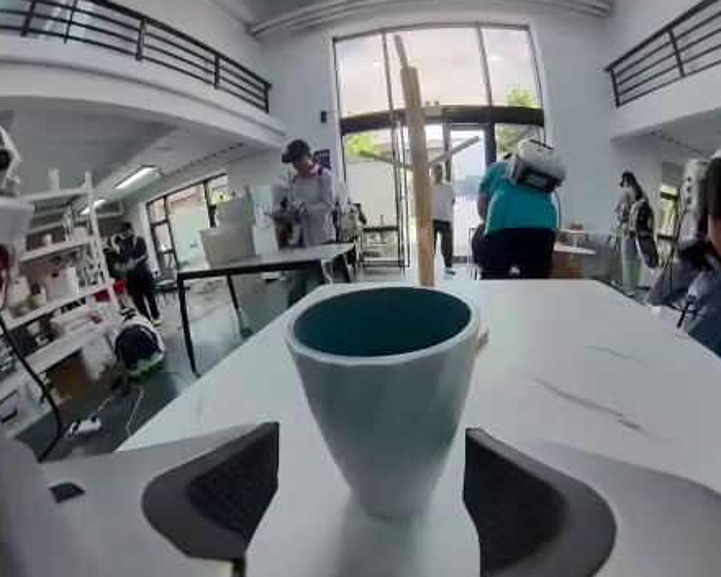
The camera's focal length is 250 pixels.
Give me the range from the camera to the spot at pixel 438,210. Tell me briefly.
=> Depth: 3.52 meters.
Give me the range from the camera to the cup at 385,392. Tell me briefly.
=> Depth: 0.07 meters.
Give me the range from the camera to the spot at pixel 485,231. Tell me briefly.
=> Depth: 1.49 meters.
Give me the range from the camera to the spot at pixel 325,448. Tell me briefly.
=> Depth: 0.17 meters.
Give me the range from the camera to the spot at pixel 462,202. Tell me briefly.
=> Depth: 3.76 meters.
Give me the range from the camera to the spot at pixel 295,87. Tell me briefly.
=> Depth: 3.49 meters.
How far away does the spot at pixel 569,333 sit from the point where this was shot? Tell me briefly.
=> About 0.28 meters from the camera.
